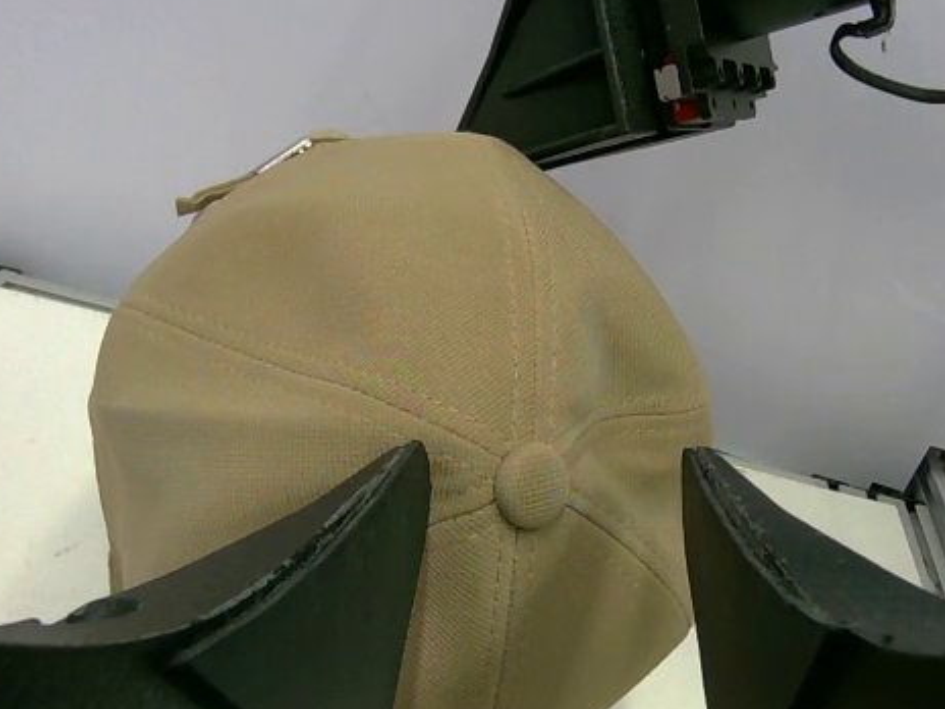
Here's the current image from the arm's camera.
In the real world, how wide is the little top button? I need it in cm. Around 1.6 centimeters, I'd say.
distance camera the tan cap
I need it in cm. Maybe 16.6 centimeters.
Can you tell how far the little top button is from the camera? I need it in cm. 16.3 centimeters from the camera.
